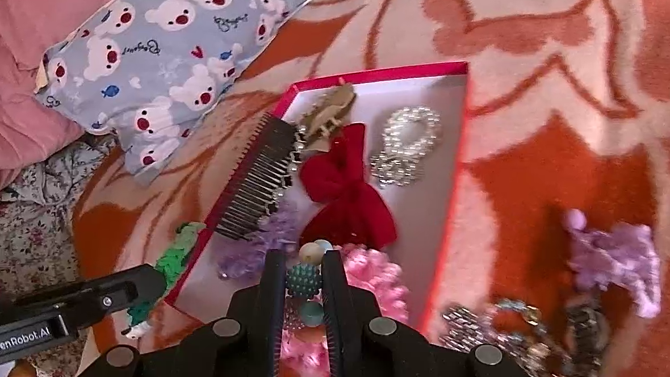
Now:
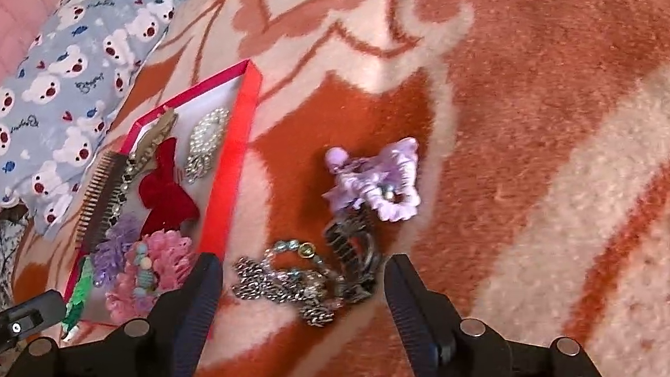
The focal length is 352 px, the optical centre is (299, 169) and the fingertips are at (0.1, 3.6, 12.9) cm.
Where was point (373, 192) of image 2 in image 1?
[638, 284]
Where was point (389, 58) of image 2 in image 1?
[610, 119]
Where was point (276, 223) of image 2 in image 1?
[500, 274]
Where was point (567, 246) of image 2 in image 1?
out of view
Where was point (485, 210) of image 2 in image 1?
out of view
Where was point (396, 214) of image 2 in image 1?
[646, 310]
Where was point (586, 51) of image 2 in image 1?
out of view
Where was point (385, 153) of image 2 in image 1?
[625, 235]
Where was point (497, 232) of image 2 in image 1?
out of view
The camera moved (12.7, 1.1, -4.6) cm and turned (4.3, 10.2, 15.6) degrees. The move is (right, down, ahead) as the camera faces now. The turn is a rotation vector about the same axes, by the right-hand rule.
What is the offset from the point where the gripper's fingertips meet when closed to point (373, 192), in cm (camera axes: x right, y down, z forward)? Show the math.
Match in image 1: (638, 284)
Lens distortion: too large to triangulate
Depth by eye ≈ 18.1 cm
Right of the camera = (x - centre x) · depth / focal length = (373 - 299) · 18.1 / 352 = 3.8 cm
Down from the camera = (y - centre y) · depth / focal length = (192 - 169) · 18.1 / 352 = 1.2 cm
Offset = (right, down, depth) - fingertips = (3.8, 1.2, 18.1) - (0.1, 3.6, 12.9) = (3.7, -2.4, 5.2) cm
Between the fingers? no
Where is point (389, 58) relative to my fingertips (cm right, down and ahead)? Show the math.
Match in image 1: (610, 119)
Lens distortion: too large to triangulate
Depth by eye ≈ 30.5 cm
Right of the camera ≈ 8.3 cm
Down from the camera ≈ -10.2 cm
Offset = (right, down, depth) - fingertips = (8.3, -10.2, 30.5) - (0.1, 3.6, 12.9) = (8.2, -13.8, 17.6) cm
Between the fingers? no
